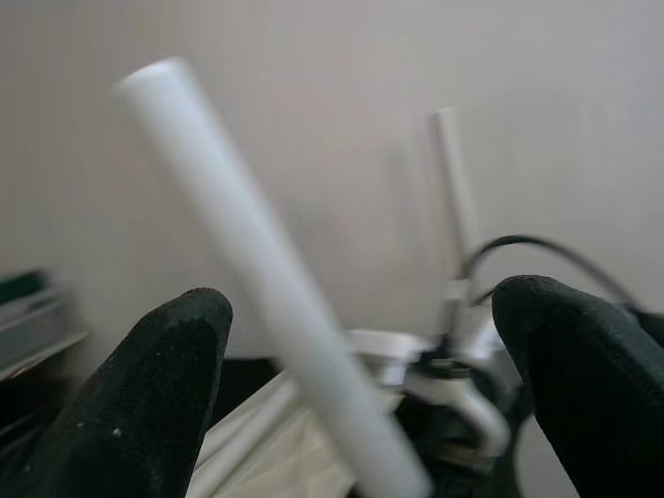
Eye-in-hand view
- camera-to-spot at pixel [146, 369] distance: 6.7 centimetres
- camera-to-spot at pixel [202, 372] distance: 8.1 centimetres
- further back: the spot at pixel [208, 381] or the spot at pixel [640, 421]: The spot at pixel [208, 381]
